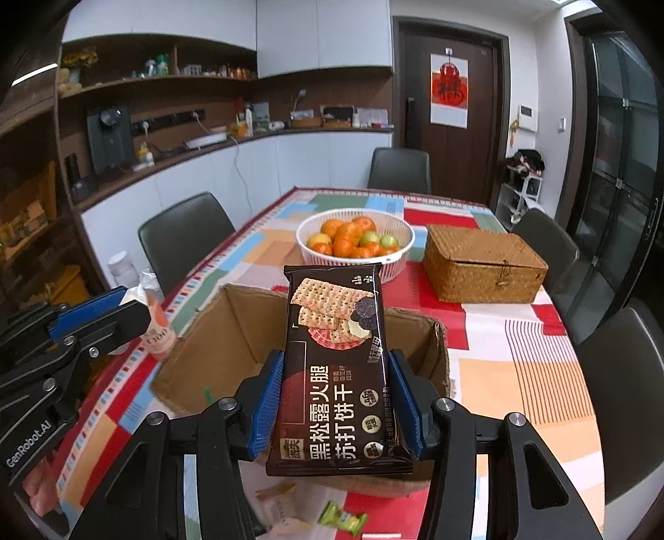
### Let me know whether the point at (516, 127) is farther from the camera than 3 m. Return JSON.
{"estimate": false}

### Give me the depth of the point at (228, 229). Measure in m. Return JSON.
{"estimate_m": 0.92}

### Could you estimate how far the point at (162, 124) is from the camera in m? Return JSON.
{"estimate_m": 1.08}

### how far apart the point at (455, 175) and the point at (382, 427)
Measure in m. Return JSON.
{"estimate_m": 2.45}

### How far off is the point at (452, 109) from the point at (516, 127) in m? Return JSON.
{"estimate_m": 0.58}

